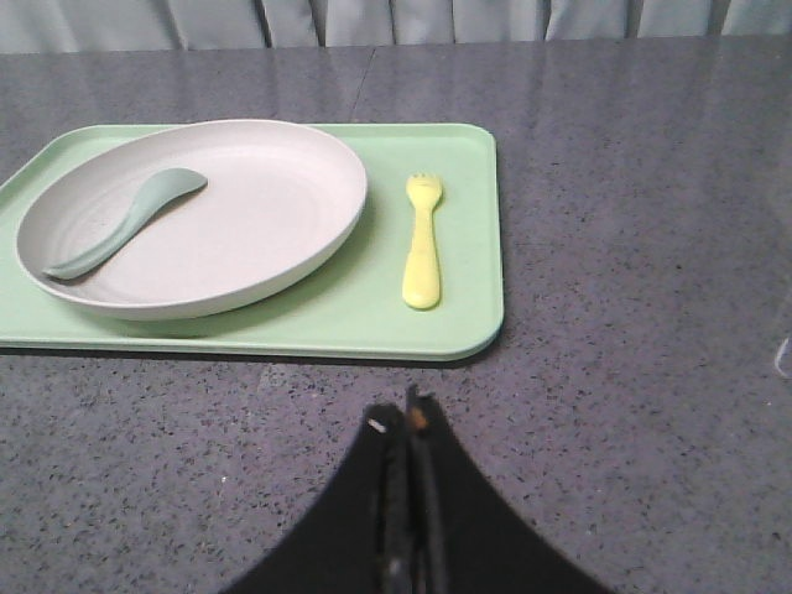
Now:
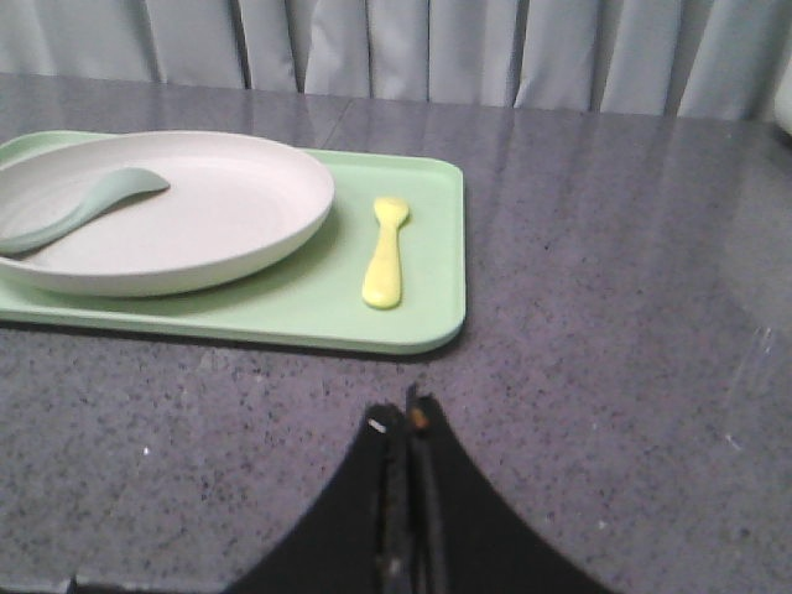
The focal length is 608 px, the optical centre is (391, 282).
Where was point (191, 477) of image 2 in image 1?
[266, 504]
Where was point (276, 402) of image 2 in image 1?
[333, 420]
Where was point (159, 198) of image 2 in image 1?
[200, 198]
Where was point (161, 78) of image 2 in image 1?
[182, 44]
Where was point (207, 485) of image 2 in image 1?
[280, 512]
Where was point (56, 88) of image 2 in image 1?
[82, 68]
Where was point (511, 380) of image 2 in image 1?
[551, 381]
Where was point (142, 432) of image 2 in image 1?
[218, 459]
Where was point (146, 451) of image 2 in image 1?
[224, 479]
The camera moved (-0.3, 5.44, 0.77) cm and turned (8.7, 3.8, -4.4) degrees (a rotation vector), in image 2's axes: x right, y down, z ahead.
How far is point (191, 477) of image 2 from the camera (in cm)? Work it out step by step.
Match in image 1: (266, 504)
Lens distortion: small
Without the rotation = (266, 504) rotated by (-8.7, -3.8, 4.4) degrees = (191, 608)
Parallax in y = 608 − 477 = 131 px
Pixels from centre = 608 − 282 = 326 px
Depth = (focal length × move down − pixels from centre × move ahead) / parallax = (608 × 5.44 − 326 × 0.77) / 131 = (3307.52 − 251.02) / 131 = 3056.5 / 131 = 23.3 cm
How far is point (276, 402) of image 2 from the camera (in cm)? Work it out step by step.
Match in image 1: (333, 420)
Lens distortion: small
Without the rotation = (333, 420) rotated by (-8.7, -3.8, 4.4) degrees = (273, 516)
Parallax in y = 516 − 402 = 114 px
Pixels from centre = 516 − 282 = 234 px
Depth = (focal length × move down − pixels from centre × move ahead) / parallax = (608 × 5.44 − 234 × 0.77) / 114 = (3307.52 − 180.18) / 114 = 3127.34 / 114 = 27.4 cm
